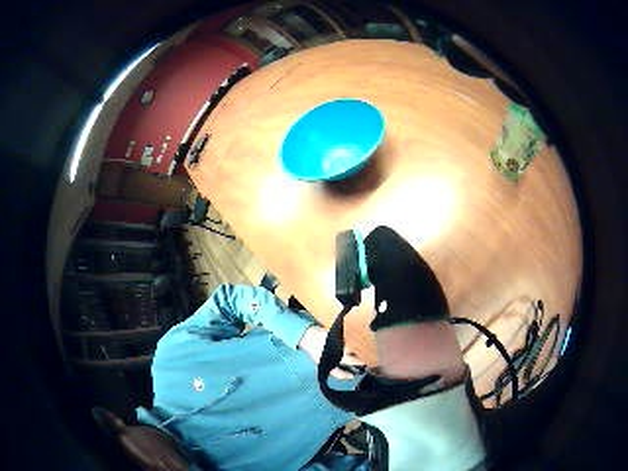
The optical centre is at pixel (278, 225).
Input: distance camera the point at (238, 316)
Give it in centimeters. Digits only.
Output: 37.1
